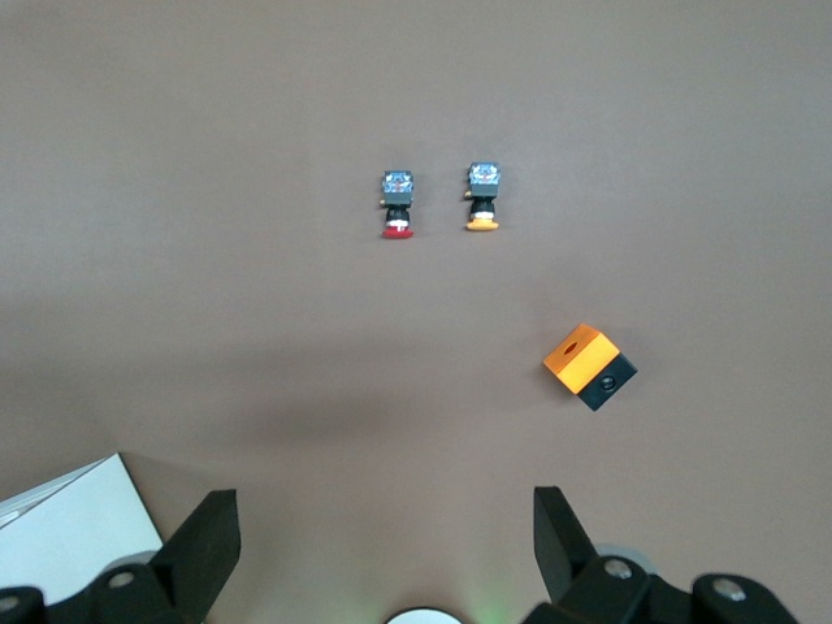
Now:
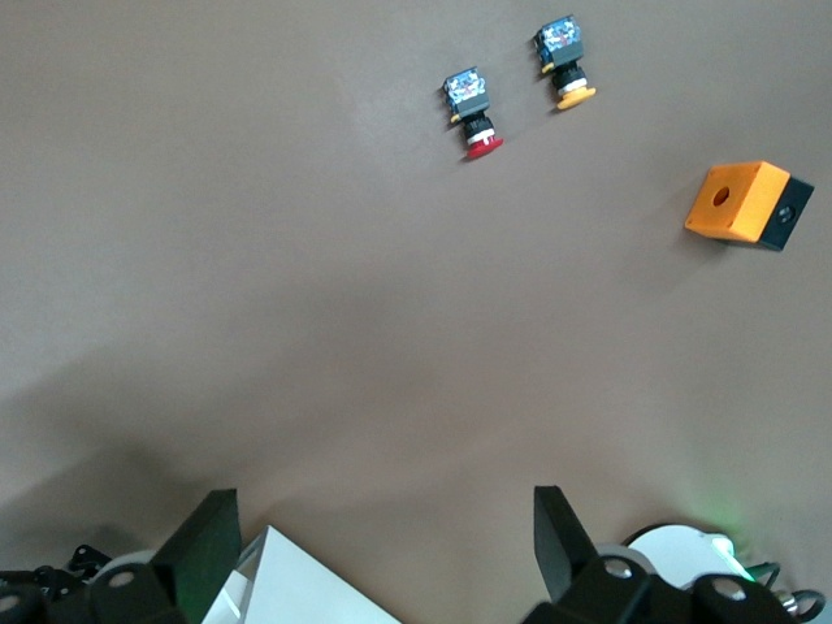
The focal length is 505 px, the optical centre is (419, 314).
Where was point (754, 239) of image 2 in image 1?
[574, 392]
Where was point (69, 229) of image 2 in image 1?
[75, 164]
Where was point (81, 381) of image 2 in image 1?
[30, 276]
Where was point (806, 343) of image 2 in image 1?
[618, 507]
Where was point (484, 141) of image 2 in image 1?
[397, 228]
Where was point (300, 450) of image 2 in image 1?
[167, 403]
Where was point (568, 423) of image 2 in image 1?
[389, 481]
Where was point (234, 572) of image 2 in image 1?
[66, 474]
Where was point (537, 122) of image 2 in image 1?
[449, 231]
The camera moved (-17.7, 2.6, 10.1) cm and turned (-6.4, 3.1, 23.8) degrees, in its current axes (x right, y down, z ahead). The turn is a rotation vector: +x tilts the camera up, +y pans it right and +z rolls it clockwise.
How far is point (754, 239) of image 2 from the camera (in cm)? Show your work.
Match in image 1: (574, 392)
Lens distortion: small
Corrected for the turn = (574, 392) rotated by (6.4, -3.1, -23.8) degrees = (551, 274)
Parallax in x = 551 - 754 = -203 px
Pixels from centre = 551 - 419 = 132 px
Depth = (focal length * move right - pixels from centre * move ahead) / parallax = (505 * (-17.7) - 132 * 10.1) / (-203) = (-8938.5 - 1333.2) / (-203) = -10271.7 / (-203) = 50.6 cm
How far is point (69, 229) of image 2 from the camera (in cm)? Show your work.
Match in image 1: (75, 164)
Lens distortion: small
Corrected for the turn = (75, 164) rotated by (6.4, -3.1, -23.8) degrees = (-21, 265)
Parallax in x = -21 - 69 = -90 px
Pixels from centre = -21 - 419 = -440 px
Depth = (focal length * move right - pixels from centre * move ahead) / parallax = (505 * (-17.7) - (-440) * 10.1) / (-90) = (-8938.5 - (-4444)) / (-90) = -4494.5 / (-90) = 49.9 cm
